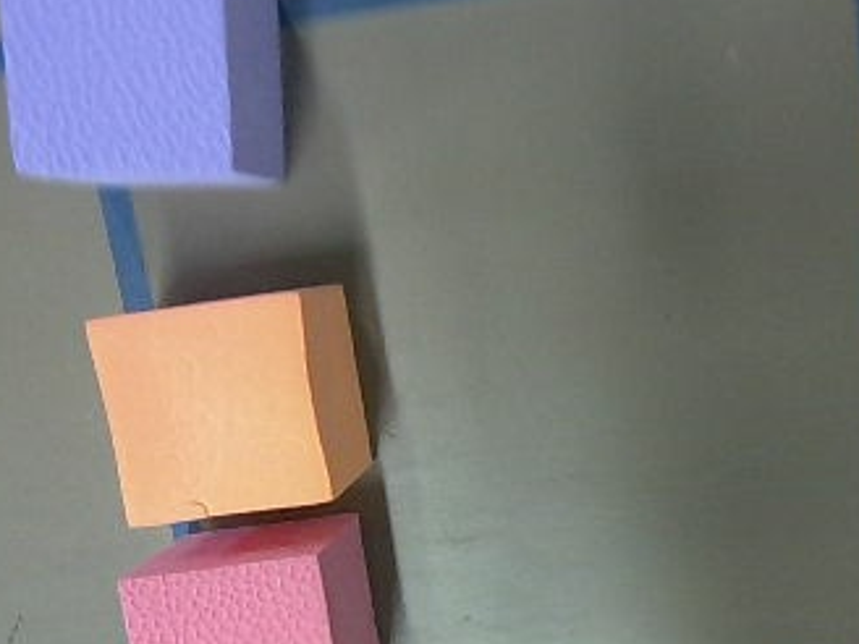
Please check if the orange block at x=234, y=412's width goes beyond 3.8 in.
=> no
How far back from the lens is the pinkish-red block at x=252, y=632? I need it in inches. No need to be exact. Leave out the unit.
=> 14
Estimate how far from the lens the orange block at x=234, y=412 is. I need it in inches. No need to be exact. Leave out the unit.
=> 14
